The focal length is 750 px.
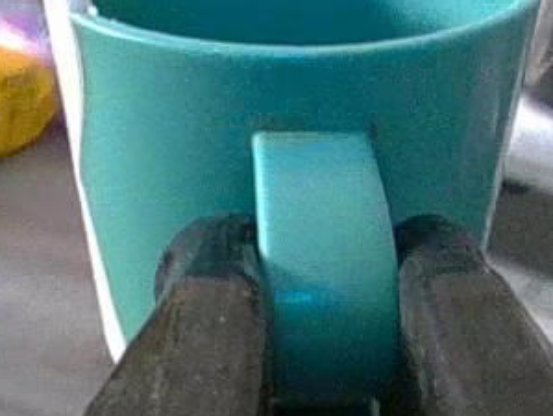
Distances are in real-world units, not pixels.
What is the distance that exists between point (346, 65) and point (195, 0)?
3.09 inches

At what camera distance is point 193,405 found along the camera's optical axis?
61 mm

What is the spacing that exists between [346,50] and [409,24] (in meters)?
0.075

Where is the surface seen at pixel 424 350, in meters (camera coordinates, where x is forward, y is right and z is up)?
(0.069, 0.013, -0.013)

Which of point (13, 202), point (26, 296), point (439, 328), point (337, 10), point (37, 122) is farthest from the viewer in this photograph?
point (37, 122)

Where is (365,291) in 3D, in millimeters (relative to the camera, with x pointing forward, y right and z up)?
(77, 9, -8)

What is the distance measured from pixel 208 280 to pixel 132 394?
0.016 metres

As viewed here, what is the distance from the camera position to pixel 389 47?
9.0 centimetres

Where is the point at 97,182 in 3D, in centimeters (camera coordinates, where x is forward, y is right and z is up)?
(11.9, -2.9, 0.4)

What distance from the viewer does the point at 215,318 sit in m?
0.070

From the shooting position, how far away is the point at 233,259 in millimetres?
81

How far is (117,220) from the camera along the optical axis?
11.9 cm

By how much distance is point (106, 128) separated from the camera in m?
0.108

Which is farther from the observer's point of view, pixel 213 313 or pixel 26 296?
pixel 26 296

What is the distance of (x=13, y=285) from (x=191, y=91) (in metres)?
0.270

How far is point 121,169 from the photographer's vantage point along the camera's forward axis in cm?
11.0

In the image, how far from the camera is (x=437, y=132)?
0.333ft

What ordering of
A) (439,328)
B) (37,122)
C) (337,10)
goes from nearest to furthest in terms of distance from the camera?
(439,328) < (337,10) < (37,122)

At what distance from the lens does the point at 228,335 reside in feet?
0.223

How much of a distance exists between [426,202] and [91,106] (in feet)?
0.165

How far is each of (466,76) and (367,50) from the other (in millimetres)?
17

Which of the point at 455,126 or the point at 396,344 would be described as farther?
the point at 455,126

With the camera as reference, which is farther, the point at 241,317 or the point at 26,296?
the point at 26,296
